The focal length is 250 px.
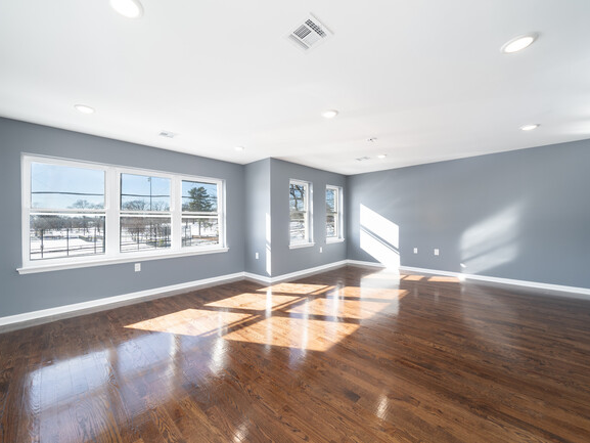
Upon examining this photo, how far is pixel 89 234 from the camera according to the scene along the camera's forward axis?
11.3ft

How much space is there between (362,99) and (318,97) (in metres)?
0.46

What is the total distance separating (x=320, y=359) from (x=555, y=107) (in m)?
3.71

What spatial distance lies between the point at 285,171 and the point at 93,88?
334 centimetres

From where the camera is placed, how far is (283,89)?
233 cm

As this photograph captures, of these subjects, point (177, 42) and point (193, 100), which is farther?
point (193, 100)

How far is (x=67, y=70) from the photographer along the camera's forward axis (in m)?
1.94

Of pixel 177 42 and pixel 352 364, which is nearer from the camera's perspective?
pixel 177 42

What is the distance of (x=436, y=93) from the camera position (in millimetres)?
2468

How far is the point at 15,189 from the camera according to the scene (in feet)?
9.31

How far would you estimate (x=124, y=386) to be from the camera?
5.94 feet

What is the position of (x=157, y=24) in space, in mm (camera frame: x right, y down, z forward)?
(-867, -1243, 1524)

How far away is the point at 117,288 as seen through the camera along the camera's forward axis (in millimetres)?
3566

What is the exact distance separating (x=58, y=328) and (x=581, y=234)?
7.46 m

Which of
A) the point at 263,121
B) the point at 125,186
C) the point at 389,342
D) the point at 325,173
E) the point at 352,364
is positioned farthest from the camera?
the point at 325,173

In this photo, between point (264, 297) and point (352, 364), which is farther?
point (264, 297)

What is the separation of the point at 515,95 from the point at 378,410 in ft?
10.2

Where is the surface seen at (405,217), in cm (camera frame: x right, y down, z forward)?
(259, -10, 597)

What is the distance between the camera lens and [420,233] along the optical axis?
18.9ft

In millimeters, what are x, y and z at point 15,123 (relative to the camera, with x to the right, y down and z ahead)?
(-3357, -1179, 2833)

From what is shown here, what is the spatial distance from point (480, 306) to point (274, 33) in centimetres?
413

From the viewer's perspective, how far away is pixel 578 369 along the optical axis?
213 centimetres

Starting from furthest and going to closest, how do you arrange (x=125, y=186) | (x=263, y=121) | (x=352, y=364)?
(x=125, y=186) > (x=263, y=121) > (x=352, y=364)
